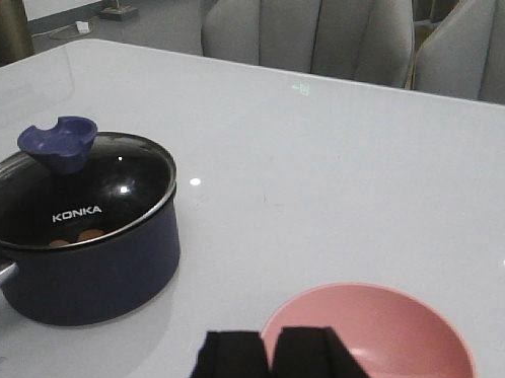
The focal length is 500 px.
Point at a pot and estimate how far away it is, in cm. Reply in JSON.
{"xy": [71, 218], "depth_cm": 37.9}
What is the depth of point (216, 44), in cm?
115.6
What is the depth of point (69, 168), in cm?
39.6
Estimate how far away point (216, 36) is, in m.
1.15
